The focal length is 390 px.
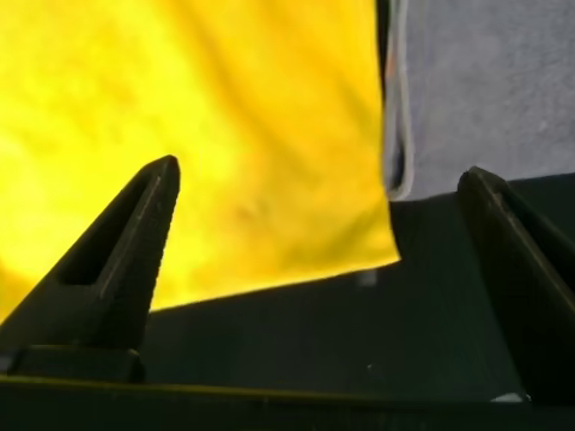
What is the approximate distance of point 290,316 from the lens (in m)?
0.312

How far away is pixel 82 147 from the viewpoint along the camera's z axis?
0.230 m

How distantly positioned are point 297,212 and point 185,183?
8.1 cm

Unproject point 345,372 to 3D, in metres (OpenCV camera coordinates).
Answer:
(0.050, 0.138, 0.341)

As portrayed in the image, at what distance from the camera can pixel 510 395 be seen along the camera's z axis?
1.302 feet

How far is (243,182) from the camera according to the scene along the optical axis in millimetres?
261

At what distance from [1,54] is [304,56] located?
0.575 feet

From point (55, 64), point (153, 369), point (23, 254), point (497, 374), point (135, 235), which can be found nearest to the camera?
point (135, 235)

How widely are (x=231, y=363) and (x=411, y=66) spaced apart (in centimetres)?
25.9

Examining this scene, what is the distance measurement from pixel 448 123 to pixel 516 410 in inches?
10.34

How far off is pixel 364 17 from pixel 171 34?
120mm

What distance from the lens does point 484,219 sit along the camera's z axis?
112mm

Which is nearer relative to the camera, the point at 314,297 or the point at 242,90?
the point at 242,90

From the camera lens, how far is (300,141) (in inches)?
10.29

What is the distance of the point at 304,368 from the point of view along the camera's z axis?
330mm

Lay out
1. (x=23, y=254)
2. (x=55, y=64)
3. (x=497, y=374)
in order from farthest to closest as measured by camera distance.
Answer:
(x=497, y=374), (x=23, y=254), (x=55, y=64)

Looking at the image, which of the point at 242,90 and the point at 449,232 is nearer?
the point at 242,90

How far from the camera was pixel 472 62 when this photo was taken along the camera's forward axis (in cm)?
27.4

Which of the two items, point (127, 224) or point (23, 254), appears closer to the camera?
point (127, 224)

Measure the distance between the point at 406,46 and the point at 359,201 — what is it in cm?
10.9

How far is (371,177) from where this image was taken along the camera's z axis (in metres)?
0.283

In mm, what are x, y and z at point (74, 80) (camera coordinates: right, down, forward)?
(-124, -79, 218)

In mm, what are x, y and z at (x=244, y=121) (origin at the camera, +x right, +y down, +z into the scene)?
(-28, -61, 248)
